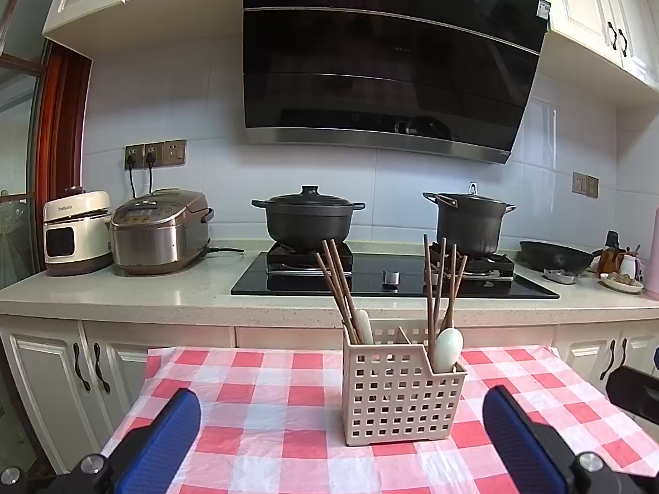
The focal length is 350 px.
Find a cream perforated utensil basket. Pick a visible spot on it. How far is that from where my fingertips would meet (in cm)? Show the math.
Where the fingertips would meet: at (341, 384), depth ≈ 13.1 cm
Cream perforated utensil basket: at (394, 399), depth ≈ 38.7 cm
Forward = object depth − fingertip depth = 38.7 − 13.1 = 25.6 cm
Right of the fingertips ≈ 6.2 cm
Down from the fingertips ≈ 8.8 cm
Total distance = √(forward² + right² + down²) = √(25.6² + 6.2² + 8.8²) = 27.8 cm
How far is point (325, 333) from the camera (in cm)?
65.7
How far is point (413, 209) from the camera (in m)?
1.185
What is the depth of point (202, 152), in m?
1.058
